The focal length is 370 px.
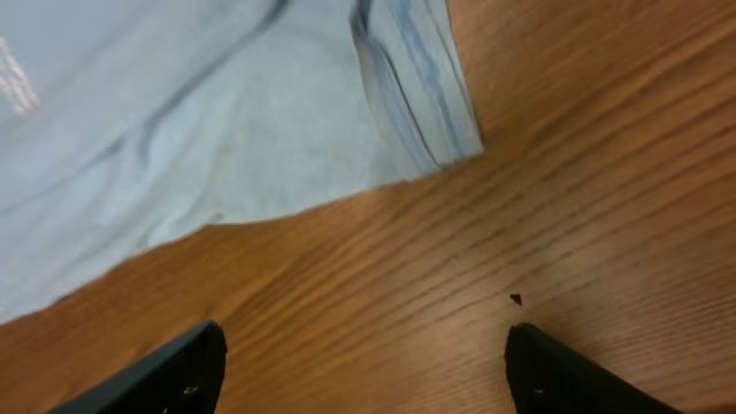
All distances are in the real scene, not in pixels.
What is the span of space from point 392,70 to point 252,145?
0.087 meters

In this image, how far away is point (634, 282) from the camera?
0.187 m

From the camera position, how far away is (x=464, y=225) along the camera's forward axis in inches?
7.79

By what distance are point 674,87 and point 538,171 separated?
6.3cm

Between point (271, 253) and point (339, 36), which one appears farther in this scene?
point (271, 253)

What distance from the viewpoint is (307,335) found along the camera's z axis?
24.4cm

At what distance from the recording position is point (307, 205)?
21.4 centimetres

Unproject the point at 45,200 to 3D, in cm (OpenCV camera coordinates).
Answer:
(-22.0, -0.3, 25.5)

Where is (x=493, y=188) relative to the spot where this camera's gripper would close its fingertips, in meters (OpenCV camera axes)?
(0.066, -0.044, 0.094)

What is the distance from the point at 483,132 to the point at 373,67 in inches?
2.46

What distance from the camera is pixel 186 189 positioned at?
0.227 m

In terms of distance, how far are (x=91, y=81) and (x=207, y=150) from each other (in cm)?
8.1

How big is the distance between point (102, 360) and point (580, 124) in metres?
0.371

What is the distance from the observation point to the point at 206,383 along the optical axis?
3.34 inches

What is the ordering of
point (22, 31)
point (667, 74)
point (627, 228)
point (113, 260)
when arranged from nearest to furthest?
point (667, 74) < point (627, 228) < point (22, 31) < point (113, 260)

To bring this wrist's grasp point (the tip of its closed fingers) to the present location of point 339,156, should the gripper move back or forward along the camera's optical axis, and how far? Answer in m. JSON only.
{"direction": "forward", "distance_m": 0.105}

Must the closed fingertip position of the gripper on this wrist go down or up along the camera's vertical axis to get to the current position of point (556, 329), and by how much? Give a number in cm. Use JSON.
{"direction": "down", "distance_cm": 3.4}

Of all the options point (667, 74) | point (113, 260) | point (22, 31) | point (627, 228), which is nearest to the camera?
point (667, 74)

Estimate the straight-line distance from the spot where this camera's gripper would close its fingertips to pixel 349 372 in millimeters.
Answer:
169

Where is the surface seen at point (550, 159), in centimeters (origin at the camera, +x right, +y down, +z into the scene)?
(8.9, -2.2, 17.8)

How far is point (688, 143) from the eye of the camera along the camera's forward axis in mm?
163

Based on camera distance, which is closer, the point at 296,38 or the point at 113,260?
the point at 296,38

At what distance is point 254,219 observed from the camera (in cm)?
22.4

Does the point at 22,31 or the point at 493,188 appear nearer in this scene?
the point at 493,188

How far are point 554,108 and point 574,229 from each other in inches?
2.41

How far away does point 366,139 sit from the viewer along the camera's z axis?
0.194 metres

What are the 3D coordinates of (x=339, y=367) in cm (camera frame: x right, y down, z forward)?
(-1.6, 10.7, 24.6)
